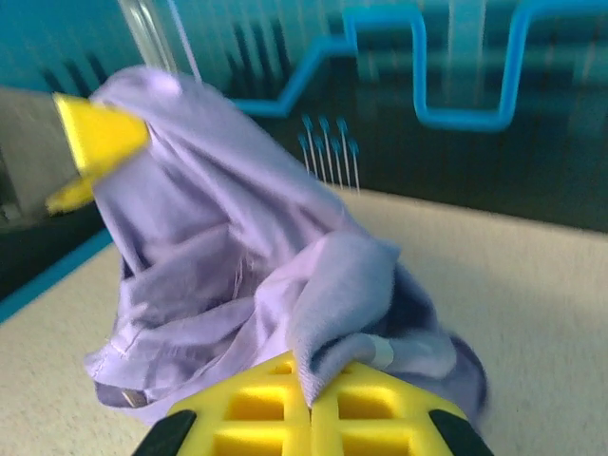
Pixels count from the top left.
camera to the spot at pixel (370, 54) distance pls Answer: 53.4 cm
From where the camera is, is the spot at pixel (223, 225) the more distant one compared to the spot at pixel (58, 99)? True or false? Answer: True
For the spot at pixel (122, 199) and the spot at pixel (49, 174), whose distance to the camera is larger? Answer: The spot at pixel (122, 199)
If I'm looking through this camera, how far away is the spot at pixel (3, 147)? Answer: 16.6 cm
How far away does the spot at pixel (482, 328) sit from the point where this was shot? Answer: 42.4 cm
Kindly provide the distance between the spot at pixel (58, 99) and the spot at pixel (370, 54). Answer: 46.6 cm
